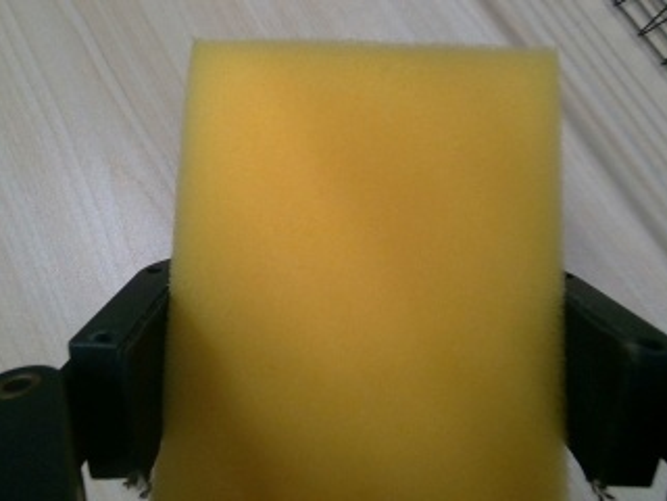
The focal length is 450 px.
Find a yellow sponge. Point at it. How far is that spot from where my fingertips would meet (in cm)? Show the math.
Where the fingertips would meet: at (341, 276), depth ~ 11.2 cm
Yellow sponge: at (363, 376), depth ~ 6.8 cm
Forward = object depth - fingertip depth = 6.8 - 11.2 = -4.4 cm
Right of the fingertips ~ 0.0 cm
Down from the fingertips ~ 1.2 cm
Distance = sqrt(forward**2 + right**2 + down**2) = sqrt((-4.4)**2 + 0.0**2 + 1.2**2) = 4.6 cm
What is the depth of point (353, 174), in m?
0.07
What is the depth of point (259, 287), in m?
0.07
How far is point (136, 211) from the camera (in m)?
0.16
